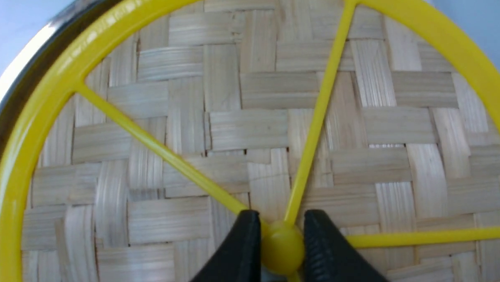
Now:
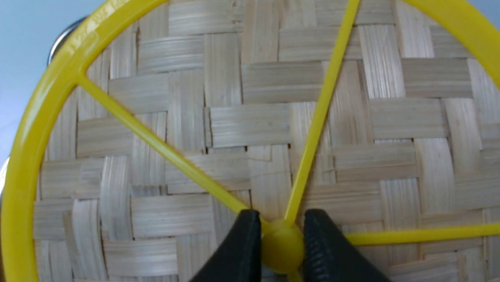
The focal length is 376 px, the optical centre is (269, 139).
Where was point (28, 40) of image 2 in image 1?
out of view
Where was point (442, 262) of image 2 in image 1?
moved
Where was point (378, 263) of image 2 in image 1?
moved
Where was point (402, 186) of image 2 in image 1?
moved
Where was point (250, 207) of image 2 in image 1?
moved
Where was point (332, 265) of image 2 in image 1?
on the gripper
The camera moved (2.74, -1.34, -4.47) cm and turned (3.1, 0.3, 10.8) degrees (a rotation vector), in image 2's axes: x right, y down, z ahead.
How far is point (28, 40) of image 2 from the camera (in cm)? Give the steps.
Match in image 1: out of view, so can't triangulate
Depth by eye ≈ 29.1 cm
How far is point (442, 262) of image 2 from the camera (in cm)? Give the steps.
Match in image 1: it moved, so can't triangulate
Depth by eye ≈ 12.1 cm
